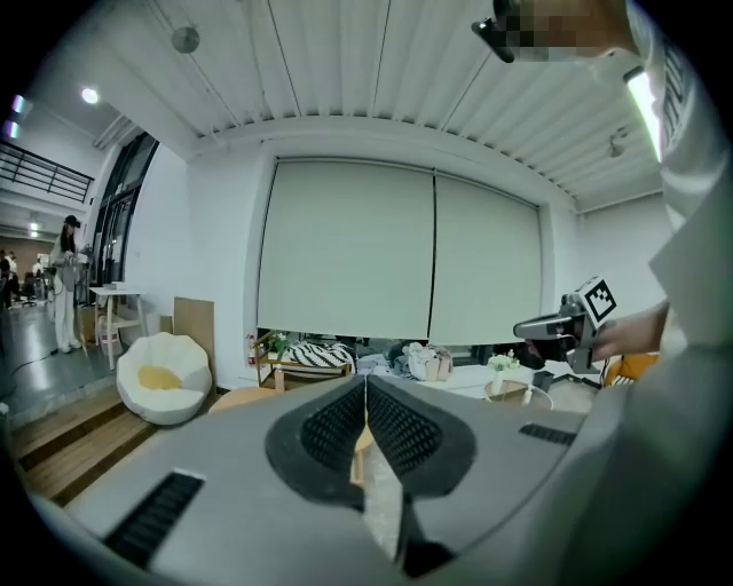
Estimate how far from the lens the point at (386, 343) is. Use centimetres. 215.9 cm
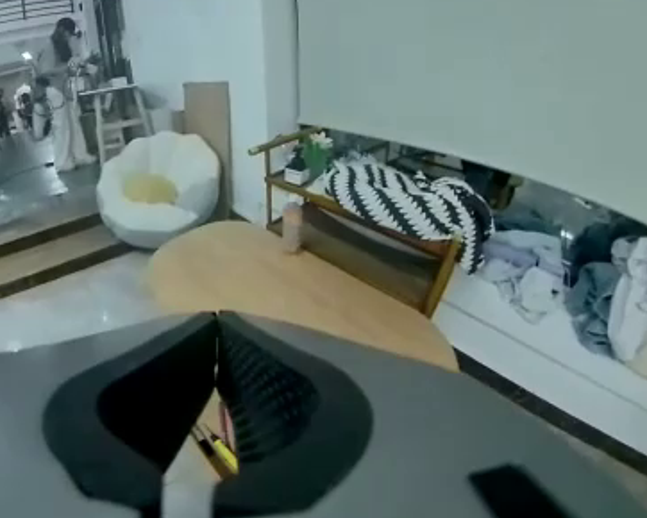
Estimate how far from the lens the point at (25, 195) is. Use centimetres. 135.6 cm
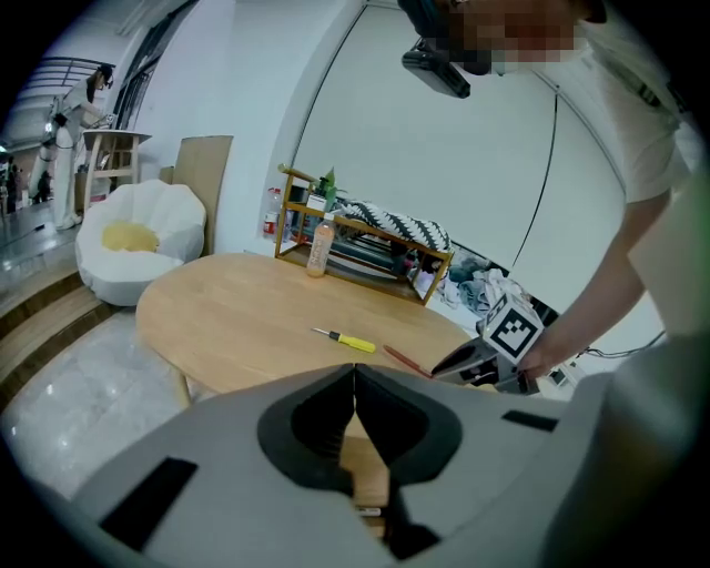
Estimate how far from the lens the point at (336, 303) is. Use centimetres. 48.5 cm
